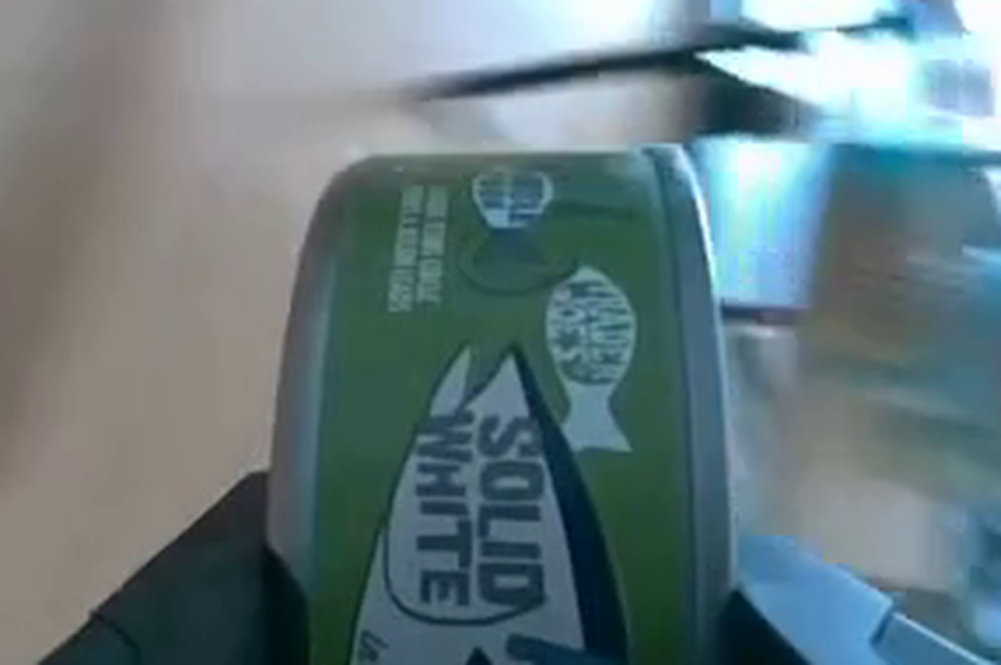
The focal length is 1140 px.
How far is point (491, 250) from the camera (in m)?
0.088
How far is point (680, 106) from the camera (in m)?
0.606
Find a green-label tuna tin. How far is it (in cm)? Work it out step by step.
Location: (498, 484)
Edges: (293, 565), (730, 548)
Apparent span = sqrt((730 - 293)^2 + (565 - 548)^2) = 437 px
Real span ≈ 3.2 cm
Distance = focal length * real span / apparent span = 1140 * 3.2 / 437 = 8.3 cm
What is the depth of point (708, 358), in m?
0.085
